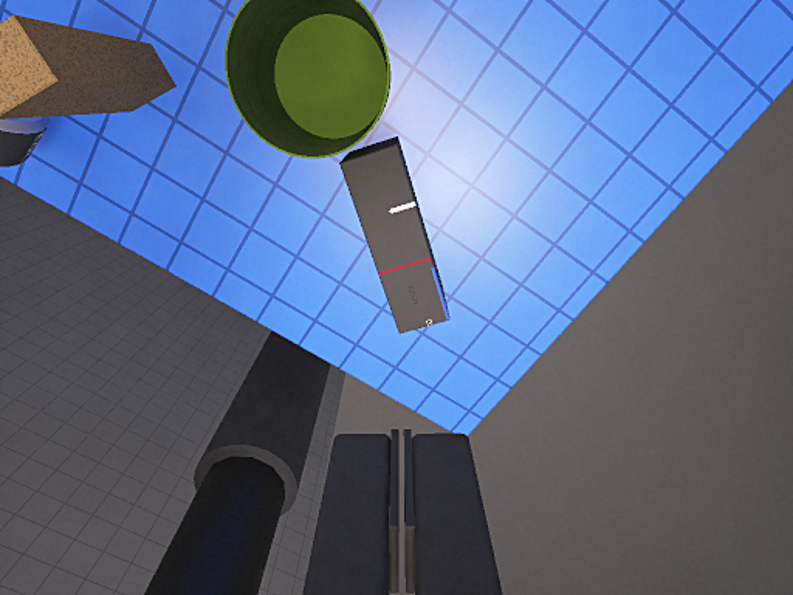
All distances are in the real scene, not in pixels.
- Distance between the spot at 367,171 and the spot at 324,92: 7.5 centimetres
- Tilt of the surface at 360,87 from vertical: 90°
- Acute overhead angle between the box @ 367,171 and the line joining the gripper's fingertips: 73°
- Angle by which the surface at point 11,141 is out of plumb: 14°
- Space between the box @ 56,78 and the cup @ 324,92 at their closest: 6.1 centimetres
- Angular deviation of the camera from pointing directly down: 23°
